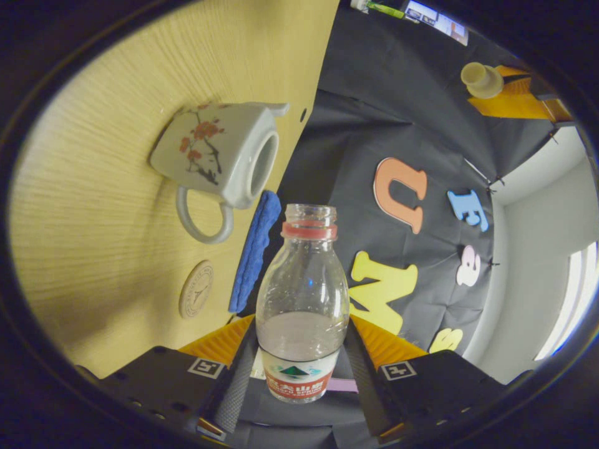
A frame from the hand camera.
- Say the depth of the spot at 433,168.
A: 835 millimeters
B: 1759 millimeters
C: 3706 millimeters
- A: 835 millimeters
- Say the depth of the spot at 392,314.
A: 2447 millimeters
B: 1261 millimeters
C: 650 millimeters
- C: 650 millimeters
- Say the depth of the spot at 356,259.
A: 688 millimeters
B: 1209 millimeters
C: 391 millimeters
D: 222 millimeters
- A: 688 millimeters
